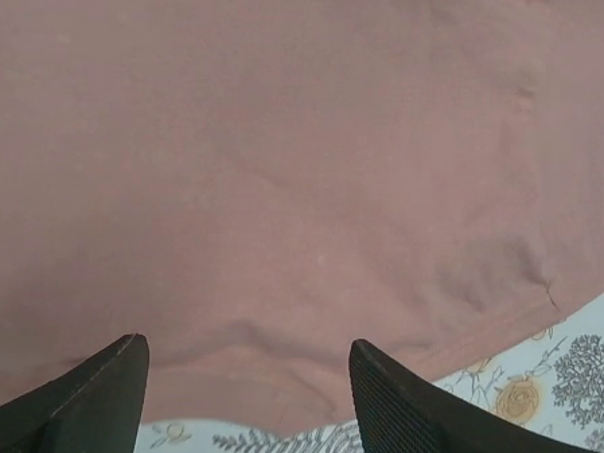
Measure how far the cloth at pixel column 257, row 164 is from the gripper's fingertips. 112 millimeters.
